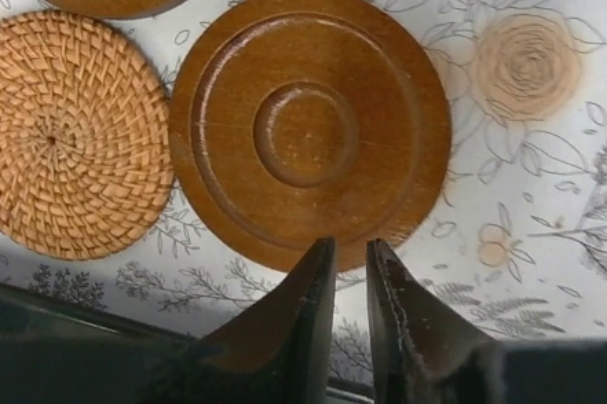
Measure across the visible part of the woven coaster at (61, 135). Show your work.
Physical span ≈ 10.7 cm
Edges: (49, 9), (70, 260)
Span in pixels = √((70 − 49)² + (260 − 9)²) = 252 px
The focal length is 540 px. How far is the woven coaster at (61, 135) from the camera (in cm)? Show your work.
Depth = focal length × physical span ÷ span in pixels = 540 × 10.7 ÷ 252 = 22.9 cm
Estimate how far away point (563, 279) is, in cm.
20.9
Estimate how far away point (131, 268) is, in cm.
24.0
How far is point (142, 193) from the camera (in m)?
0.226
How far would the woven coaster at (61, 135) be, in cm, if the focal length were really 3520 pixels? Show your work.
Depth = focal length × physical span ÷ span in pixels = 3520 × 10.7 ÷ 252 = 149.5 cm
